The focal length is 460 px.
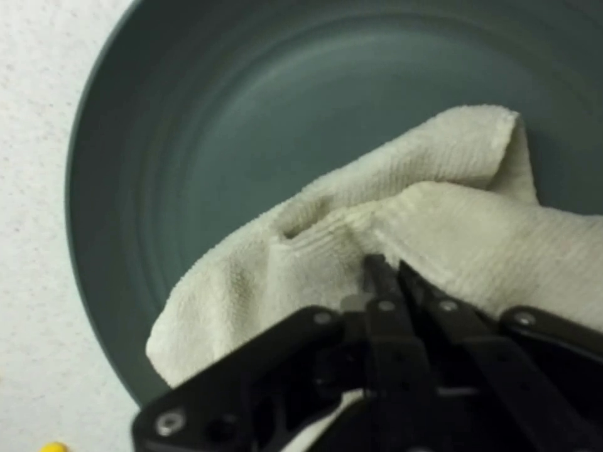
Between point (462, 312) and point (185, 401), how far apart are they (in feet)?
0.245

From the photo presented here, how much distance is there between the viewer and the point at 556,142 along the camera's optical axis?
6.52 inches

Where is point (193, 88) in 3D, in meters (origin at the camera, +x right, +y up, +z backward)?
(-0.044, 0.057, -0.190)

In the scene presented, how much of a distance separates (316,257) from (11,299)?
0.198m

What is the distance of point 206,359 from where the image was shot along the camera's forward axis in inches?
6.87

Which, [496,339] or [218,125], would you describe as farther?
[218,125]

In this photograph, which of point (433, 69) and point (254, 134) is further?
point (254, 134)

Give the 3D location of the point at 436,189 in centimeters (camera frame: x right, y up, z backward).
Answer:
(4.8, 1.3, -16.5)

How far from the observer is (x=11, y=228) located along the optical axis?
250 mm

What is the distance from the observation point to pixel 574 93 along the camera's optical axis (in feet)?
0.520

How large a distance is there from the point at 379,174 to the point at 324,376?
8.2cm

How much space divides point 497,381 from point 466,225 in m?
0.073

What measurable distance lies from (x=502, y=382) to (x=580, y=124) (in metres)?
0.113

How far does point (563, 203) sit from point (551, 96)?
3.9 cm

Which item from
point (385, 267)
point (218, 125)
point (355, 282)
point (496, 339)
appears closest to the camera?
point (496, 339)

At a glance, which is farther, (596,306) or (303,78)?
(303,78)

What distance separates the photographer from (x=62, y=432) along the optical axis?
0.292 metres

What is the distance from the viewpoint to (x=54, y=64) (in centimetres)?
21.1

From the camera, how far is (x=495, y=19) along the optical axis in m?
0.157

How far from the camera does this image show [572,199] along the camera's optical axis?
170 mm

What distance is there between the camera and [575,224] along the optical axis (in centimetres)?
15.0

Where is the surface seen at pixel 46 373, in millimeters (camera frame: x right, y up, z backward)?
(-154, -89, -279)

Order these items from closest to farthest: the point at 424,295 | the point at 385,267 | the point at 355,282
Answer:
the point at 424,295 → the point at 385,267 → the point at 355,282
